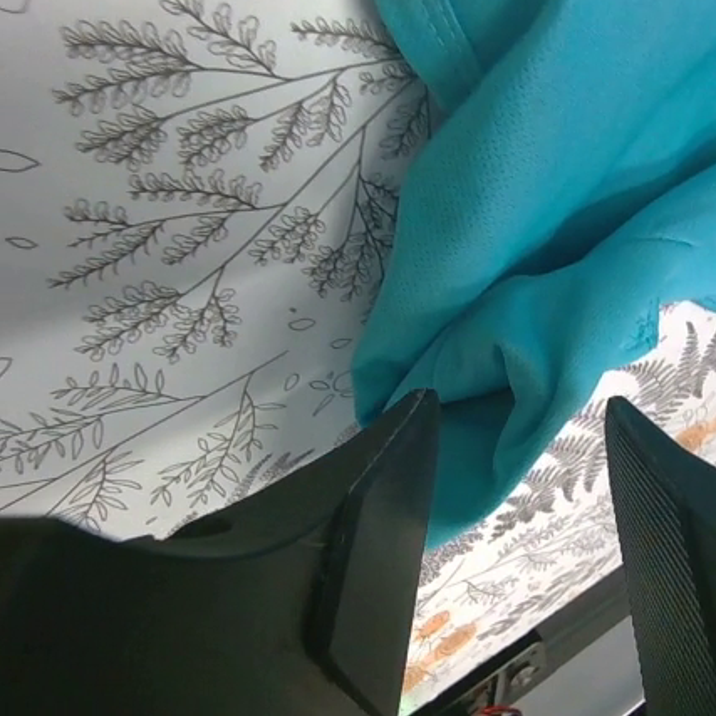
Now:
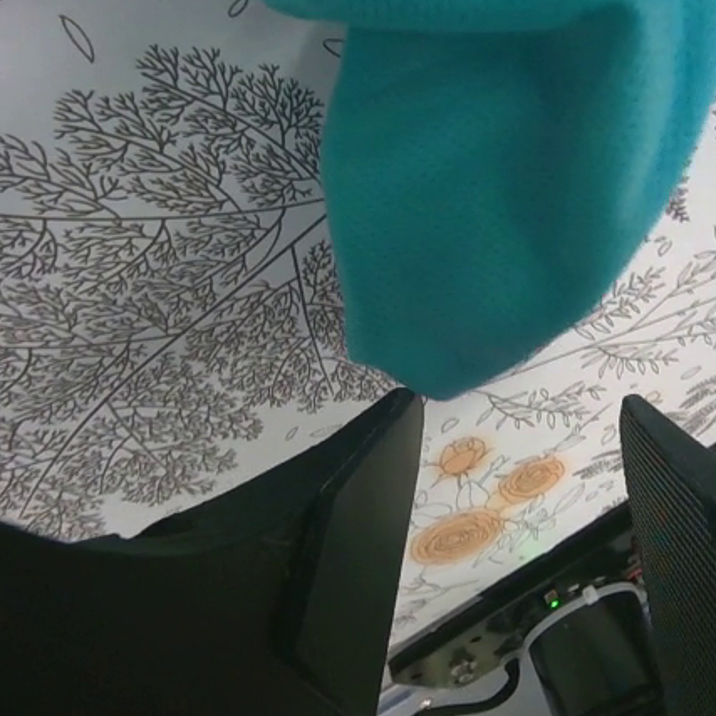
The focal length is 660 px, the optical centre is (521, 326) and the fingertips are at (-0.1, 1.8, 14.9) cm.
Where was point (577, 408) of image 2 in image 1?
[501, 592]
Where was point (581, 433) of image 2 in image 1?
[494, 608]
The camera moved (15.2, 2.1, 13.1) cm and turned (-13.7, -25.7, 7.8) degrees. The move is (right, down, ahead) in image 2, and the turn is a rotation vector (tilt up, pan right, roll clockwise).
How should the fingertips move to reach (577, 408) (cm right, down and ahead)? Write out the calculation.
Match in image 1: (501, 592)
Lens distortion: small
Without the rotation = (501, 592) rotated by (13.7, 25.7, -7.8) degrees = (834, 416)
Shift in x = 834 - 577 = 257 px
Pixels from centre = 834 - 521 = 313 px
Depth = (focal length × move right - pixels from centre × move ahead) / shift = (660 × 15.2 - 313 × 13.1) / 257 = (10032 - 4100.3) / 257 = 5931.7 / 257 = 23.1 cm
Right of the camera = (x - centre x) × depth / focal length = (577 - 521) × 23.1 / 660 = 2.0 cm
Down from the camera = (y - centre y) × depth / focal length = (408 - 326) × 23.1 / 660 = 2.9 cm
From the fingertips = (right, down, depth) - fingertips = (2.0, 2.9, 23.1) - (-0.1, 1.8, 14.9) = (2.1, 1.1, 8.2) cm
Between the fingers? no
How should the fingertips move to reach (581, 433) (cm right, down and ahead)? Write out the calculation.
Match in image 1: (494, 608)
Lens distortion: small
Without the rotation = (494, 608) rotated by (13.7, 25.7, -7.8) degrees = (828, 432)
Shift in x = 828 - 581 = 247 px
Pixels from centre = 828 - 521 = 307 px
Depth = (focal length × move right - pixels from centre × move ahead) / shift = (660 × 15.2 - 307 × 13.1) / 247 = (10032 - 4021.7) / 247 = 6010.3 / 247 = 24.3 cm
Right of the camera = (x - centre x) × depth / focal length = (581 - 521) × 24.3 / 660 = 2.2 cm
Down from the camera = (y - centre y) × depth / focal length = (433 - 326) × 24.3 / 660 = 3.9 cm
From the fingertips = (right, down, depth) - fingertips = (2.2, 3.9, 24.3) - (-0.1, 1.8, 14.9) = (2.3, 2.1, 9.4) cm
Between the fingers? no
